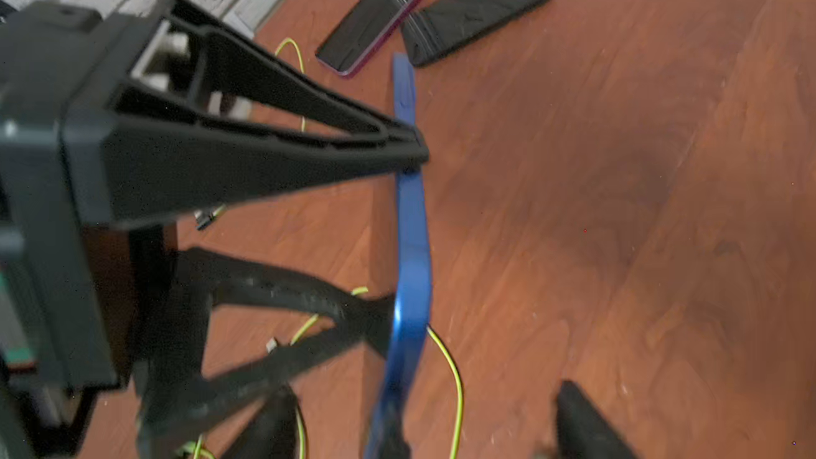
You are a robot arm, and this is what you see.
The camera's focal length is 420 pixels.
Prompt: Along the tool's pointing axis, how far past the tip is the blue-edged phone near (412, 256)? (Unit: cm)
Response: 2 centimetres

